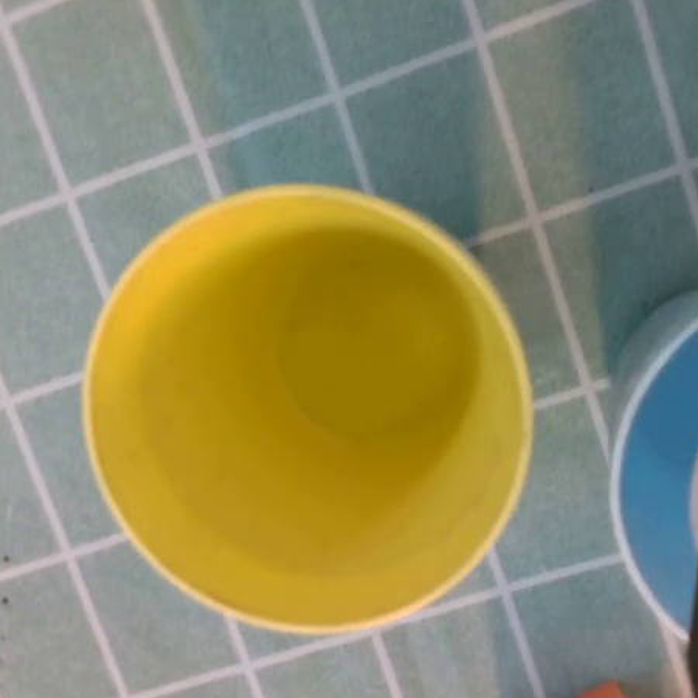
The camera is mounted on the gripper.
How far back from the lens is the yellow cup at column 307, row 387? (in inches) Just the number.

9.9

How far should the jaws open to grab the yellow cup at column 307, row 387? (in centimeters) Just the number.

8.0

